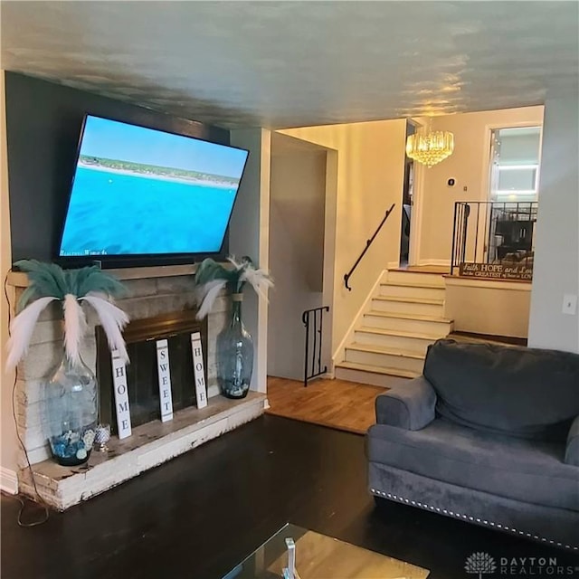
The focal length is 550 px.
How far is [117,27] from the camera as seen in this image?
2139 millimetres

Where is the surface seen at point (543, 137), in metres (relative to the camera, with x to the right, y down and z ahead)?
(1.49, -0.89, 3.22)

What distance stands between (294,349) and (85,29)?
13.6ft

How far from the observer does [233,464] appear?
3.51 m

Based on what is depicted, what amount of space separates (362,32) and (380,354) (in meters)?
3.96

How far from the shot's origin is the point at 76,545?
8.34ft

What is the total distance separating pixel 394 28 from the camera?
2119mm

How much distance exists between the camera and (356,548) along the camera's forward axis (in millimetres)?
2125

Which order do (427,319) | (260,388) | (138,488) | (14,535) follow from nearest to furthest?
(14,535)
(138,488)
(260,388)
(427,319)

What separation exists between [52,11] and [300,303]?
4190 millimetres

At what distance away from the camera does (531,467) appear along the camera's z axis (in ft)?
8.38

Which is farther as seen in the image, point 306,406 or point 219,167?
point 306,406

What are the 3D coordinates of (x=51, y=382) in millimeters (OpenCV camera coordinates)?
(-1296, 504, 2990)

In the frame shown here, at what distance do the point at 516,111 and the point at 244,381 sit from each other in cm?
551

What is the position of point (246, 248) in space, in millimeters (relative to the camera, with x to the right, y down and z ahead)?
(-348, -334, 4461)

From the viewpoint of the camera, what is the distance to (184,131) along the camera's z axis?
3.98m

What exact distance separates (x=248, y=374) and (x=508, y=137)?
6231 mm

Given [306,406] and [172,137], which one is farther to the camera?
[306,406]

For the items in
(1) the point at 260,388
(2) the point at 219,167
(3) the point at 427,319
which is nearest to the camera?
(2) the point at 219,167

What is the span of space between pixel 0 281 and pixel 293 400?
276 centimetres

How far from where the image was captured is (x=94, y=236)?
3213 mm

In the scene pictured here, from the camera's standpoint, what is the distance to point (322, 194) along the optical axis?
5.73m

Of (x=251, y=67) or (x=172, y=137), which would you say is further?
(x=172, y=137)
